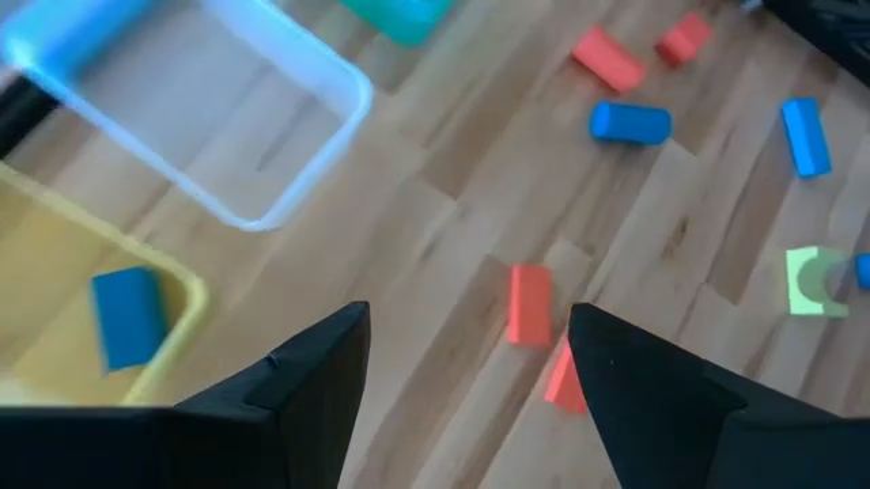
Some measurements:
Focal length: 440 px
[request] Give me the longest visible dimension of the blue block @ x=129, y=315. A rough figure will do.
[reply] ~6 centimeters
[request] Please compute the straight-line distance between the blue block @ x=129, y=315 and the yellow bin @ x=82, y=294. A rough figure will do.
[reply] ~5 centimeters
